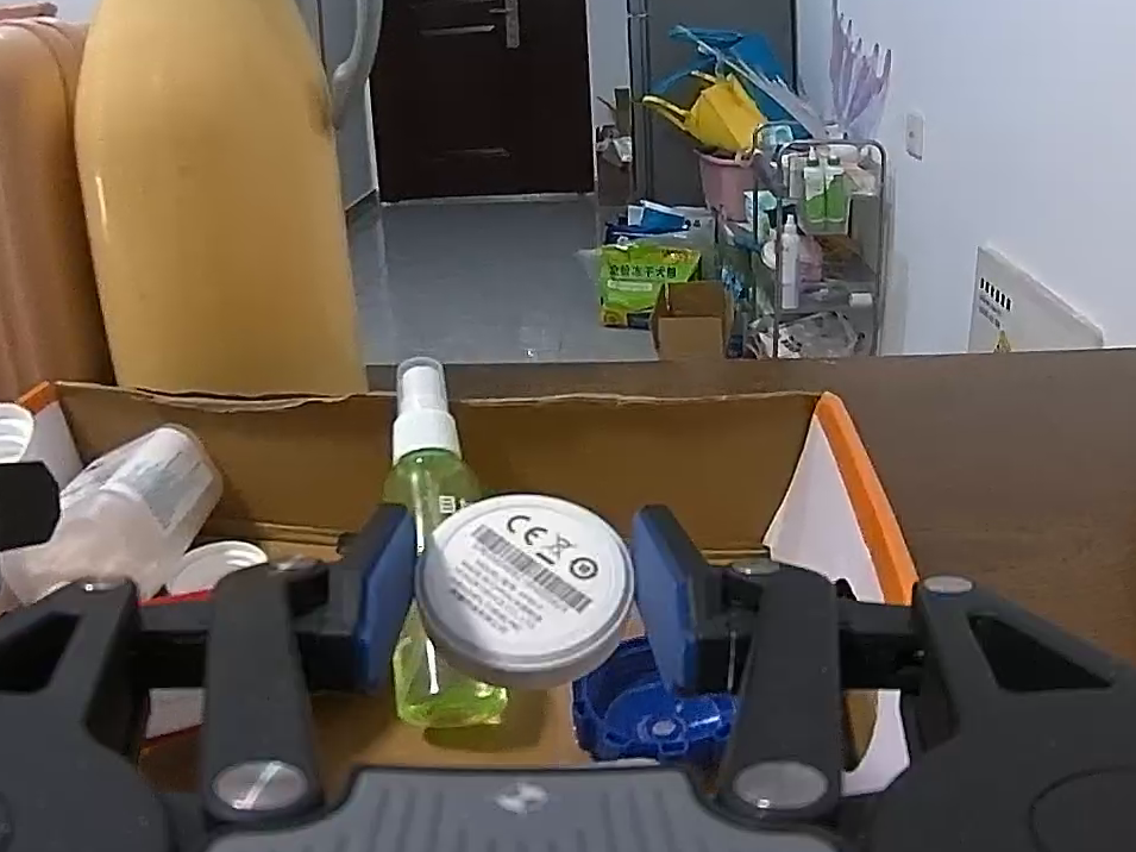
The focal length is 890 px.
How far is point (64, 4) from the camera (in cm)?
242.9
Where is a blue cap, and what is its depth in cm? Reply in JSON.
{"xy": [631, 712], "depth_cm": 23.0}
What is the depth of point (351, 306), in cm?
47.1
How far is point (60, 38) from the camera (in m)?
0.42
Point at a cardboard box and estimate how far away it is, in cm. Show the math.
Location: (697, 309)
Opposite edges: (652, 321), (733, 318)
Apparent size = sqrt((733 - 652)^2 + (321 - 318)^2) = 81 px
True size ≈ 19.4 cm
Depth = focal length * true size / apparent size = 890 * 19.4 / 81 = 213.2 cm
